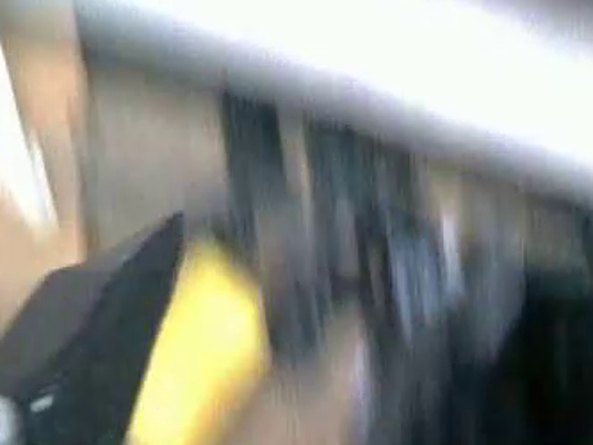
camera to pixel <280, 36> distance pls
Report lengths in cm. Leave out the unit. 51.3
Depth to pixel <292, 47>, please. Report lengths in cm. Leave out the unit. 52.0
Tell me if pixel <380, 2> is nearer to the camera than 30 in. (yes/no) Yes.
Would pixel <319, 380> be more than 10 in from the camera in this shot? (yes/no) Yes.
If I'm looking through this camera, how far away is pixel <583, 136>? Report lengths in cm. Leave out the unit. 53.8
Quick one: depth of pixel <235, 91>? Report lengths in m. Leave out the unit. 0.542
